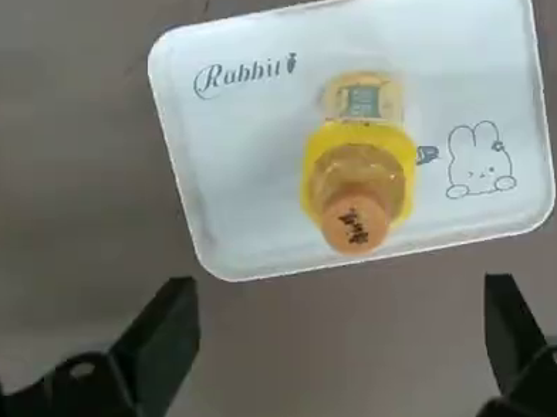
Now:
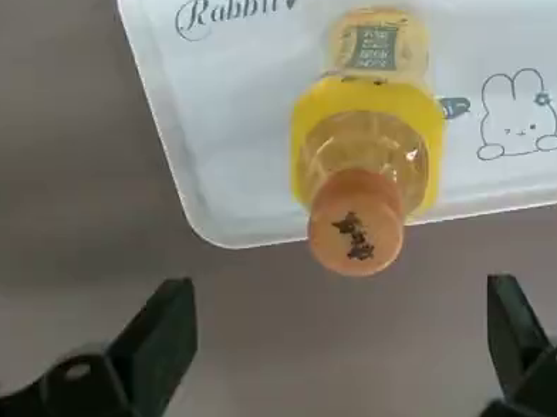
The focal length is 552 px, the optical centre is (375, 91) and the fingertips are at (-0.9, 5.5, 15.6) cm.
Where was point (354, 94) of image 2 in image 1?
[349, 132]
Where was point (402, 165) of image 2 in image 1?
[387, 183]
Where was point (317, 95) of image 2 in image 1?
[320, 134]
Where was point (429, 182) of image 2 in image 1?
[406, 203]
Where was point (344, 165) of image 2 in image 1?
[344, 180]
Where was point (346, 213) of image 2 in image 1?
[348, 209]
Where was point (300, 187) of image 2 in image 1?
[310, 203]
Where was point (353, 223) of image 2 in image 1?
[353, 217]
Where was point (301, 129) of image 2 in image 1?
[311, 158]
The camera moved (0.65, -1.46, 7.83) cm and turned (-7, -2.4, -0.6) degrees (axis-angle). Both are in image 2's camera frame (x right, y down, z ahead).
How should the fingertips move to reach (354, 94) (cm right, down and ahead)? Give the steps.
Same point in image 1: (349, 132)
Lens distortion: small
With the camera's turn undone = (349, 132) rotated by (7, 2.4, 0.6) degrees = (372, 64)
Disparity in y = 64 − 94 = -30 px
Pixels from centre = 64 − 91 = -27 px
Depth = (focal length × move down − pixels from centre × move ahead) ÷ disparity = (552 × (-1.46) − (-27) × 7.83) ÷ (-30) = (-805.92 − (-211.41)) ÷ (-30) = -594.51 ÷ (-30) = 19.8 cm
Right of the camera = (x − centre x) × depth ÷ focal length = (354 − 375) × 19.8 ÷ 552 = -0.8 cm
Down from the camera = (y − centre y) × depth ÷ focal length = (94 − 91) × 19.8 ÷ 552 = 0.1 cm
Offset = (right, down, depth) − fingertips = (-0.8, 0.1, 19.8) − (-0.9, 5.5, 15.6) = (0.1, -5.4, 4.2) cm
Would closing now pinch that exact spot? no
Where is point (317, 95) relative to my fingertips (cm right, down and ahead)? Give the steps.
Same point in image 1: (320, 134)
Lens distortion: small
With the camera's turn undone = (320, 134) rotated by (7, 2.4, 0.6) degrees = (343, 66)
Disparity in y = 66 − 95 = -29 px
Pixels from centre = 66 − 91 = -25 px
Depth = (focal length × move down − pixels from centre × move ahead) ÷ disparity = (552 × (-1.46) − (-25) × 7.83) ÷ (-29) = (-805.92 − (-195.75)) ÷ (-29) = -610.17 ÷ (-29) = 21.0 cm
Right of the camera = (x − centre x) × depth ÷ focal length = (317 − 375) × 21.0 ÷ 552 = -2.2 cm
Down from the camera = (y − centre y) × depth ÷ focal length = (95 − 91) × 21.0 ÷ 552 = 0.2 cm
Offset = (right, down, depth) − fingertips = (-2.2, 0.2, 21.0) − (-0.9, 5.5, 15.6) = (-1.3, -5.3, 5.4) cm
Would closing now pinch that exact spot? no
